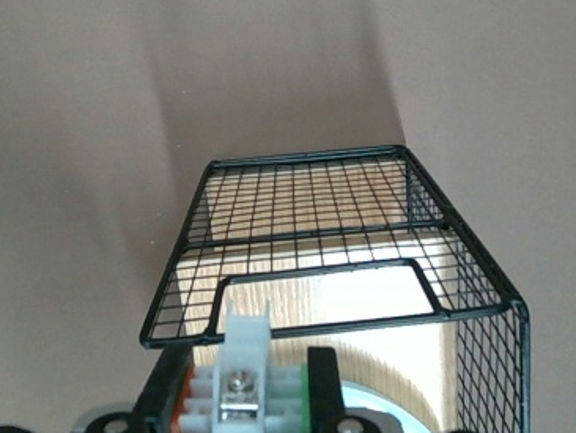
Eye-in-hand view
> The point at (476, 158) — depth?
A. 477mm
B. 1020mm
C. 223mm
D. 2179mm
A
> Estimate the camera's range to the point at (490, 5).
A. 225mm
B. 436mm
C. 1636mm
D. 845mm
B
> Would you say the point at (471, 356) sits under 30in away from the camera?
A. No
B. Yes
B
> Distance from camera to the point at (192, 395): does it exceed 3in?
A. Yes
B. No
A
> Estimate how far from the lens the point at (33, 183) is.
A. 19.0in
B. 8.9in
A
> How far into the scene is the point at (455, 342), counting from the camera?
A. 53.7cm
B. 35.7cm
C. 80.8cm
B
